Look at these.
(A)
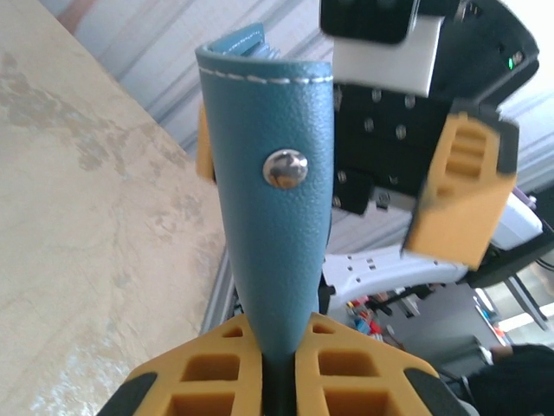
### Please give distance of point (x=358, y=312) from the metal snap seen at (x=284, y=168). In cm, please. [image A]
~90.5 centimeters

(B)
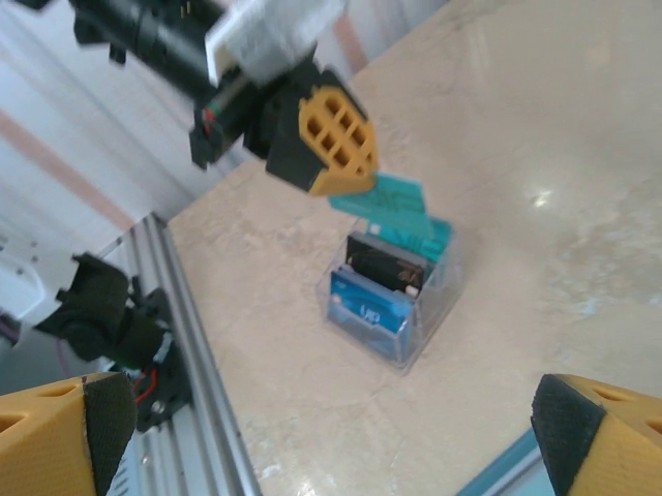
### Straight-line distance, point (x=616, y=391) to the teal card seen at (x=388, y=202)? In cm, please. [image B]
Around 18.9 centimeters, point to point.

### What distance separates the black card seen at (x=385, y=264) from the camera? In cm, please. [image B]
It's about 36.1 centimeters away.

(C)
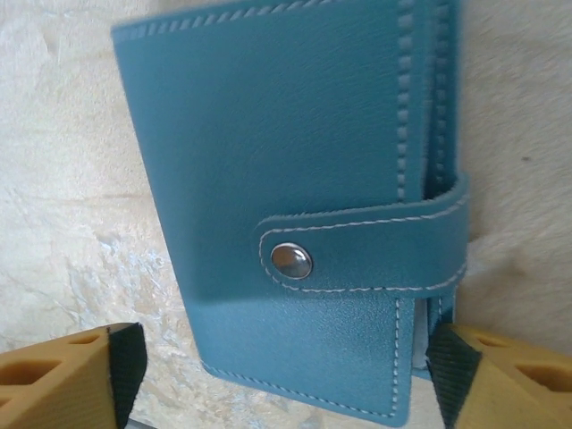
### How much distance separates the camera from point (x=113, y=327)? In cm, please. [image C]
Roughly 8.8 centimeters from the viewpoint.

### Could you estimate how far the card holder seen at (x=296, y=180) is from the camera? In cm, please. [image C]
Depth: 7.3 centimeters.

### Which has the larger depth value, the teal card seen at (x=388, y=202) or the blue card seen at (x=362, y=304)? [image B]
The blue card is more distant.

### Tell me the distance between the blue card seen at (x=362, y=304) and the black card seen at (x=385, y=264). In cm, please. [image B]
My estimate is 4.2 centimeters.

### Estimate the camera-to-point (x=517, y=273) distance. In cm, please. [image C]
About 8.2 centimeters from the camera.

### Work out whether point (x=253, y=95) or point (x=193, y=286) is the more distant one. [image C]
That's point (x=193, y=286).

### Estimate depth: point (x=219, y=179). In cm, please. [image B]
Looks like 77.0 centimeters.

